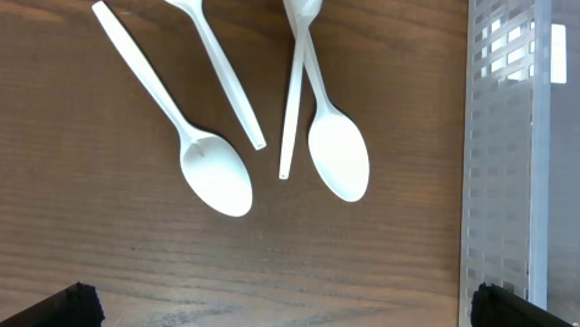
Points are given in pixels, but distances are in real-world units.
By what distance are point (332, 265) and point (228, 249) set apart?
71mm

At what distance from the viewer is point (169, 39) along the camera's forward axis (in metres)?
0.265

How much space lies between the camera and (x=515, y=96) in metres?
0.227

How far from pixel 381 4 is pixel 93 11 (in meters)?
0.198

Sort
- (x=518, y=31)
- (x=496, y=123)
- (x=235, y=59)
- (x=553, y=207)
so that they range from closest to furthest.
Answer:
(x=518, y=31) < (x=496, y=123) < (x=235, y=59) < (x=553, y=207)

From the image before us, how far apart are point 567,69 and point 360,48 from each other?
16.0 centimetres

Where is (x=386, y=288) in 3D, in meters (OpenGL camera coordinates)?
(0.066, -0.086, -0.275)

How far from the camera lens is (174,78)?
264 mm

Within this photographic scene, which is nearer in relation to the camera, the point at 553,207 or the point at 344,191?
the point at 344,191

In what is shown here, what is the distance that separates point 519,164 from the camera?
0.722 ft

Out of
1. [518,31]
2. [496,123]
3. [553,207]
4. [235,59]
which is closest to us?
[518,31]

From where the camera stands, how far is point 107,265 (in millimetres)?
251

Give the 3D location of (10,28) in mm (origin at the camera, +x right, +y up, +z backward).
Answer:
(-181, 87, -251)

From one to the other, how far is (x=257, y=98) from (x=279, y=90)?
0.016 metres

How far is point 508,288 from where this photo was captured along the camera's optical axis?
0.225 metres

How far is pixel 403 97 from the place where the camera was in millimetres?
285

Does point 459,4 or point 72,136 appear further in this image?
point 459,4

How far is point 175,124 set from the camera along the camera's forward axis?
260 mm

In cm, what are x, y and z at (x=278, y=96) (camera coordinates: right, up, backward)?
(-0.8, 4.6, -27.3)

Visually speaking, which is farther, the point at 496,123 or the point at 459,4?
the point at 459,4

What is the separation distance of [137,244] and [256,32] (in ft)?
0.532

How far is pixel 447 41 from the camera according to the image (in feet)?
0.961

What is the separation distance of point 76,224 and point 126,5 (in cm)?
14.8
